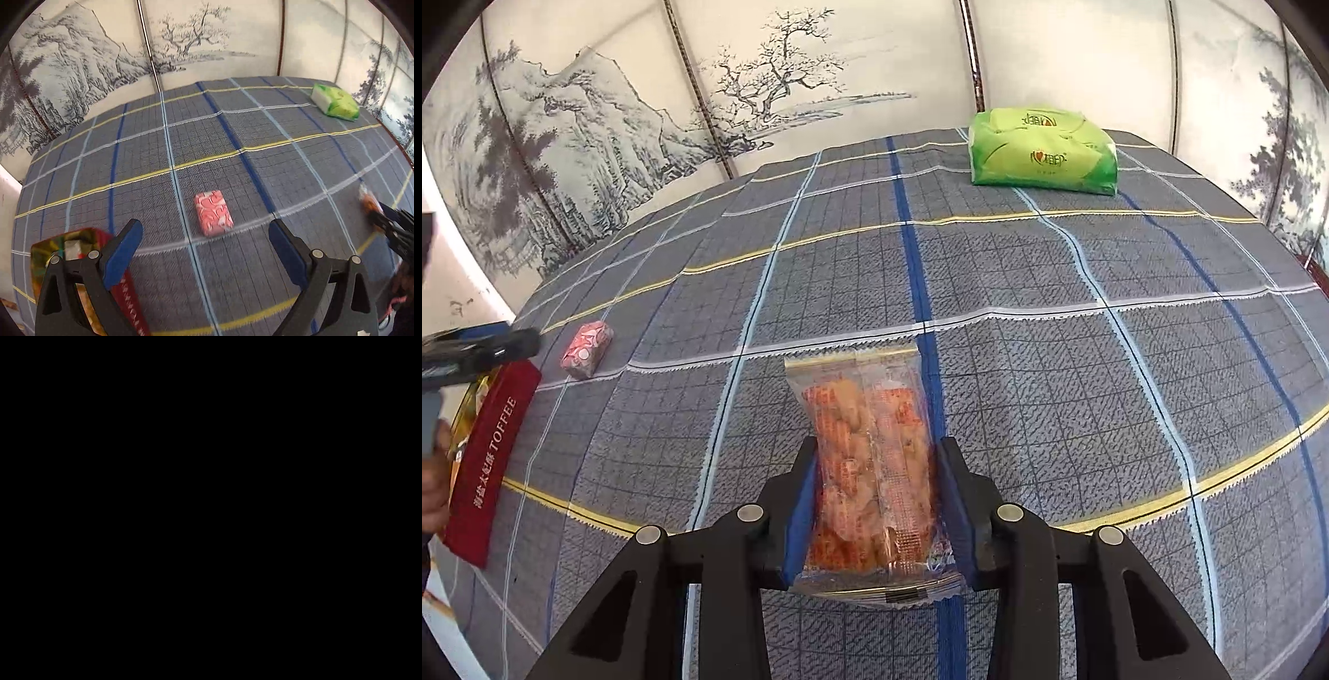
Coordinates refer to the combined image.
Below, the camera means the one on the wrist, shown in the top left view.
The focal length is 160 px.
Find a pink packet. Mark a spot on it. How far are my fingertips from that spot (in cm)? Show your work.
Where the fingertips would meet: pixel (205, 217), depth ~ 13.1 cm
Pink packet: pixel (213, 213), depth ~ 16.4 cm
Ahead = object depth - fingertip depth = 16.4 - 13.1 = 3.3 cm
Right of the fingertips ~ 0.8 cm
Down from the fingertips ~ 0.5 cm
Total distance = sqrt(ahead**2 + right**2 + down**2) = sqrt(3.3**2 + 0.8**2 + 0.5**2) = 3.4 cm
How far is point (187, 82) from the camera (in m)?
0.51
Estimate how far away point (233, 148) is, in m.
0.25
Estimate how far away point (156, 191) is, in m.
0.21
